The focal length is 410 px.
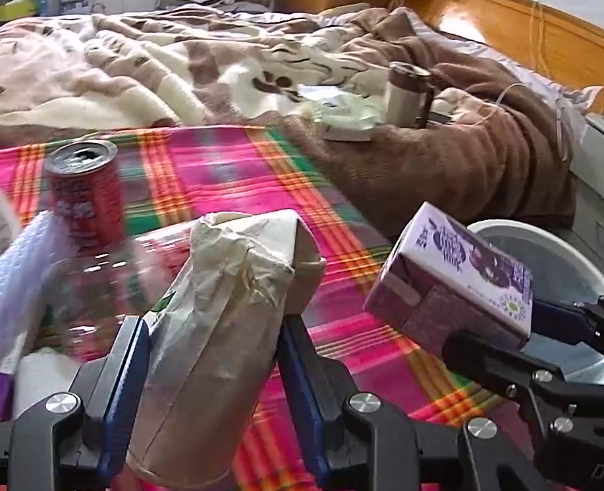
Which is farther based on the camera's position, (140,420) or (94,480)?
(140,420)

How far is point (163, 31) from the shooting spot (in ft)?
3.472

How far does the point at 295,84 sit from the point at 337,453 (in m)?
0.863

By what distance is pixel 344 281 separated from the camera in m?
0.307

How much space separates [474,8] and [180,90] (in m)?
1.499

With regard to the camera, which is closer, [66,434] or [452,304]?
[66,434]

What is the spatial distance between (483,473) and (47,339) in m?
0.247

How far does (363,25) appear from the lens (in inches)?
58.63

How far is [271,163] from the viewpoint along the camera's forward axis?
425 mm

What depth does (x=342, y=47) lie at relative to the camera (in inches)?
45.33

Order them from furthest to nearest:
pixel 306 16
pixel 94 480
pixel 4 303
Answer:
pixel 306 16 > pixel 4 303 > pixel 94 480

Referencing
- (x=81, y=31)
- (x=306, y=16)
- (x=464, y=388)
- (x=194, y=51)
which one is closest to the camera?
(x=464, y=388)

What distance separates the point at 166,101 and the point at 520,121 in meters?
0.829

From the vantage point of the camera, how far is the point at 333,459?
0.231ft

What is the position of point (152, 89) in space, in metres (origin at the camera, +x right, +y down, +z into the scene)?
(-0.272, -0.294, 0.683)

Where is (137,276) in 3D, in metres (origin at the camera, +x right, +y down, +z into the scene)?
(-0.089, 0.018, 0.208)

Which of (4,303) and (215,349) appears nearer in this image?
(215,349)

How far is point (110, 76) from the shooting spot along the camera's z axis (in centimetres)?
74.8

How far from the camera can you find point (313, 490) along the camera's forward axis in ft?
0.594

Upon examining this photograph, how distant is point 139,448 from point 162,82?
0.714 m

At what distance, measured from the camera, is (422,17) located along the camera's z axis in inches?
69.05

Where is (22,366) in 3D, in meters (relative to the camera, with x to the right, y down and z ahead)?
(-0.146, 0.069, 0.174)

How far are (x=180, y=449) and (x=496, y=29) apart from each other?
181.5cm
